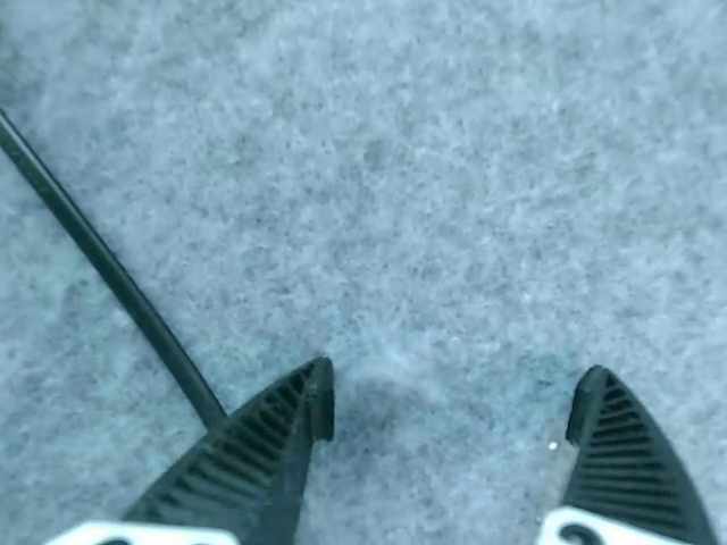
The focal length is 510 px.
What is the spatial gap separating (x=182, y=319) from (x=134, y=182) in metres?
0.034

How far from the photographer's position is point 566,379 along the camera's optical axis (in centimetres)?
12.0

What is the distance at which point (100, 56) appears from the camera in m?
0.119

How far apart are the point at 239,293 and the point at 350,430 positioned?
0.136 feet

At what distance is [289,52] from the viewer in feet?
0.388

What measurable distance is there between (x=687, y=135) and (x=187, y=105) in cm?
11.5

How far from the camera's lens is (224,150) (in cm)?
11.9

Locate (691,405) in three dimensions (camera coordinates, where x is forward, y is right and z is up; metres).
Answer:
(0.119, 0.073, -0.031)

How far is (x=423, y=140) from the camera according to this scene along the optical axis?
0.118 meters

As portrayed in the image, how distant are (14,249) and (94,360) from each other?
0.106ft

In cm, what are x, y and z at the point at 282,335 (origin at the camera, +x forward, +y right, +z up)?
(12.0, -2.3, -1.5)

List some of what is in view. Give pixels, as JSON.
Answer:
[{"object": "thin black cord", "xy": [107, 273]}]

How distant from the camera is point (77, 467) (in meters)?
0.122

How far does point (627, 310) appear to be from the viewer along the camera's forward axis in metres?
0.119

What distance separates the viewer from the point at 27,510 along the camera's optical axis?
12.3 centimetres
